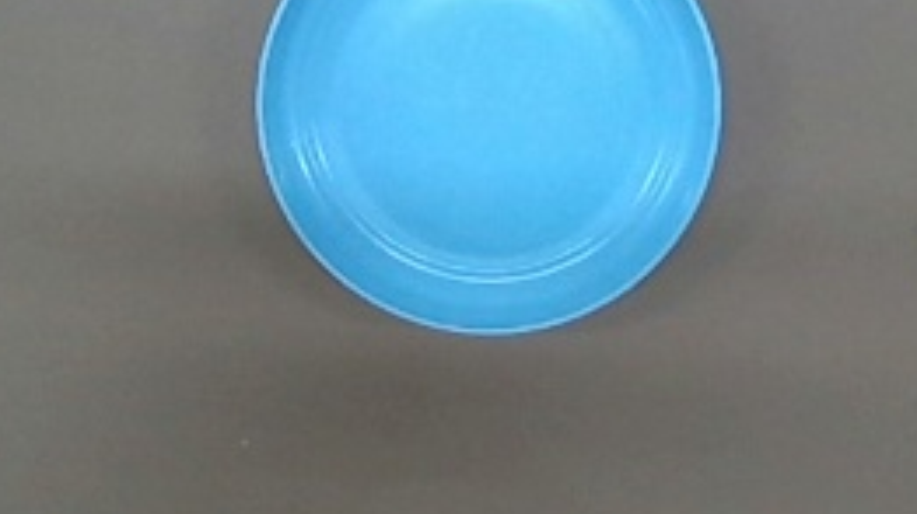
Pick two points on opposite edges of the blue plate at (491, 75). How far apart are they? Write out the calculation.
Physical size: about 19.8 cm
Opposite edges: (257, 106), (719, 106)
Size in the image = 719 - 257 = 462 px
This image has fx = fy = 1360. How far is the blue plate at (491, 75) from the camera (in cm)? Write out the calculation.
Depth = focal length * physical size / size in the image = 1360 * 19.8 / 462 = 58.3 cm
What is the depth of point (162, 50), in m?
0.598
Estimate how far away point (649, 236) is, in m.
0.592
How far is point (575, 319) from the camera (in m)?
0.619
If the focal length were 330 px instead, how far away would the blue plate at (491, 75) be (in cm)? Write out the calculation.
Depth = focal length * physical size / size in the image = 330 * 19.8 / 462 = 14.1 cm
